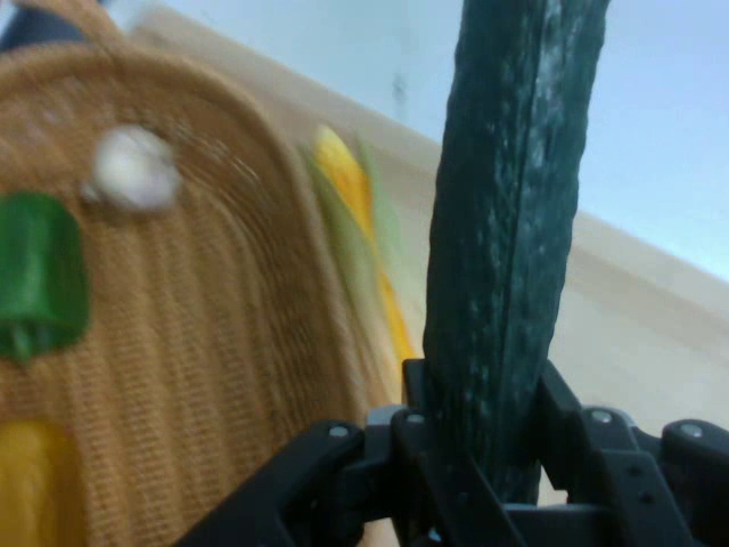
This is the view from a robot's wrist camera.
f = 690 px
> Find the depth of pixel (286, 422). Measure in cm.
36.8 centimeters.
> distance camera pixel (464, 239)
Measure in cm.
14.3 centimeters.
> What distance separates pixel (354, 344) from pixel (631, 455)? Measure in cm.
21.5 centimeters.
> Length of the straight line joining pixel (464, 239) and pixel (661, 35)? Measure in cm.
33.9 centimeters.
